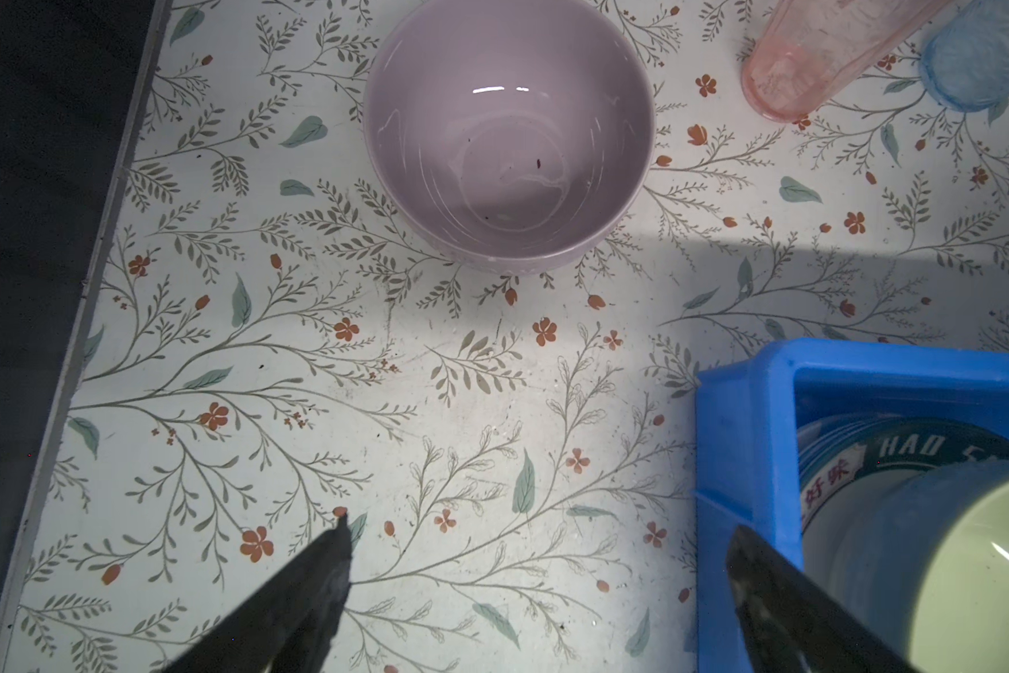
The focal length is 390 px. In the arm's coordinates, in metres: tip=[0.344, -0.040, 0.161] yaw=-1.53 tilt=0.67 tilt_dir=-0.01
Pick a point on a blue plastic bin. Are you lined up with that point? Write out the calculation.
Blue plastic bin: at (803, 368)
Going straight down, the gripper lands at: (521, 468)
Error right in the image ≈ 0.114 m
Error up in the image ≈ 0.047 m
Image right, in the arm's axes = (cos(yaw), sin(yaw)) = (cos(-1.53), sin(-1.53)) = (0.041, -0.999)
Image up, in the arm's axes = (-sin(yaw), cos(yaw)) = (0.999, 0.041)
Move = error right * image right + error up * image up = 0.114 * (0.041, -0.999) + 0.047 * (0.999, 0.041) = (0.052, -0.112) m
Goal = tip + move = (0.344, -0.040) + (0.052, -0.112) = (0.396, -0.152) m
Distance to move = sqrt(0.052^2 + (-0.112)^2) = 0.123 m
Lined up (within 0.02 m)? 0.123 >= 0.02, so no
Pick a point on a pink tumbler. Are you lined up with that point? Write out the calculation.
Pink tumbler: at (833, 28)
Going straight down, the gripper lands at: (521, 468)
Error right in the image ≈ 0.173 m
Error up in the image ≈ 0.227 m
Image right, in the arm's axes = (cos(yaw), sin(yaw)) = (cos(-1.53), sin(-1.53)) = (0.041, -0.999)
Image up, in the arm's axes = (-sin(yaw), cos(yaw)) = (0.999, 0.041)
Move = error right * image right + error up * image up = 0.173 * (0.041, -0.999) + 0.227 * (0.999, 0.041) = (0.234, -0.164) m
Goal = tip + move = (0.344, -0.040) + (0.234, -0.164) = (0.578, -0.204) m
Distance to move = sqrt(0.234^2 + (-0.164)^2) = 0.286 m
Lined up (within 0.02 m)? 0.286 >= 0.02, so no
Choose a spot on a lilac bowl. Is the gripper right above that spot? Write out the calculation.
Lilac bowl: at (512, 119)
Going straight down, the gripper lands at: (521, 468)
Error right in the image ≈ -0.006 m
Error up in the image ≈ 0.225 m
Image right, in the arm's axes = (cos(yaw), sin(yaw)) = (cos(-1.53), sin(-1.53)) = (0.041, -0.999)
Image up, in the arm's axes = (-sin(yaw), cos(yaw)) = (0.999, 0.041)
Move = error right * image right + error up * image up = -0.006 * (0.041, -0.999) + 0.225 * (0.999, 0.041) = (0.225, 0.015) m
Goal = tip + move = (0.344, -0.040) + (0.225, 0.015) = (0.569, -0.025) m
Distance to move = sqrt(0.225^2 + 0.015^2) = 0.225 m
Lined up (within 0.02 m)? 0.225 >= 0.02, so no
